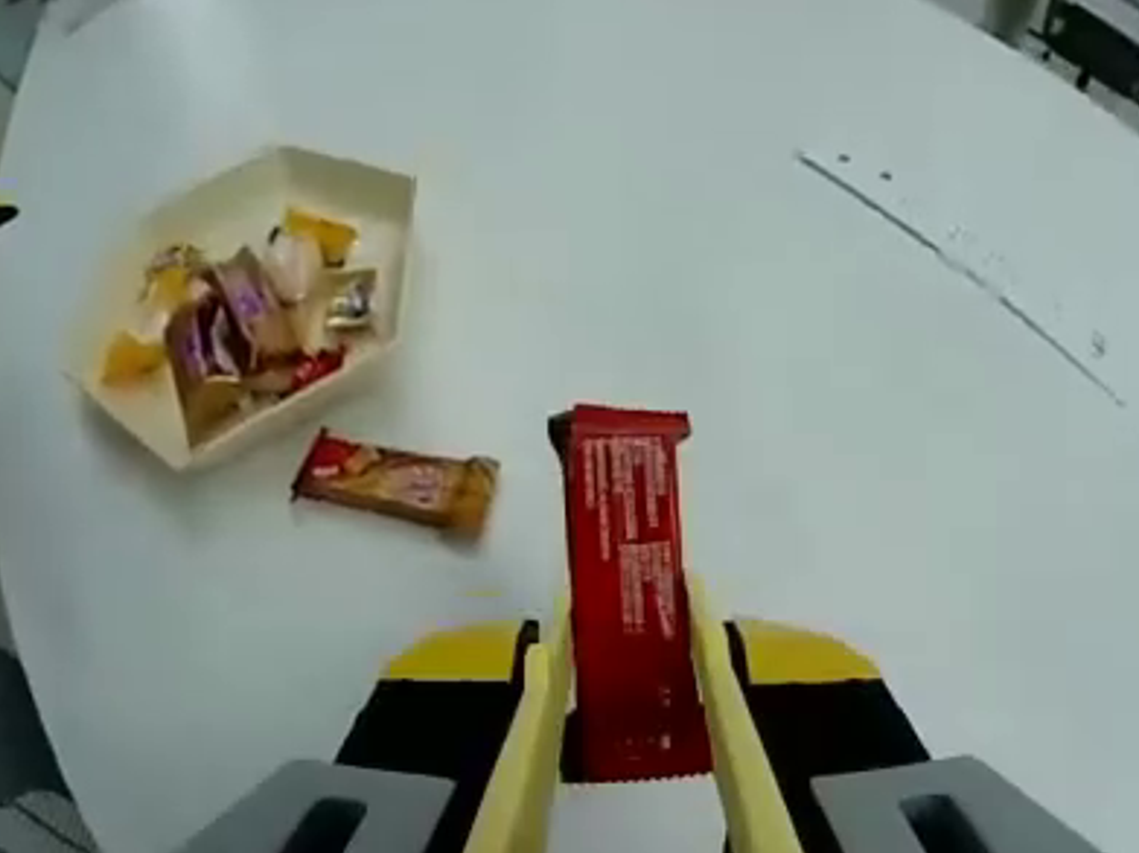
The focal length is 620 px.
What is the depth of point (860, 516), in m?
0.255
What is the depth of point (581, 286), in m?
0.323
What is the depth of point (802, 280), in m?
0.343
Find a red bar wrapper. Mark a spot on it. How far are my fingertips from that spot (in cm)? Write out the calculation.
Where the fingertips would meet: at (687, 603), depth: about 12.8 cm
Red bar wrapper: at (636, 688), depth: about 11.9 cm
Ahead = object depth - fingertip depth = 11.9 - 12.8 = -0.9 cm
Right of the fingertips: about -1.1 cm
Down from the fingertips: about 1.7 cm
Total distance = sqrt(ahead^2 + right^2 + down^2) = sqrt((-0.9)^2 + (-1.1)^2 + 1.7^2) = 2.2 cm
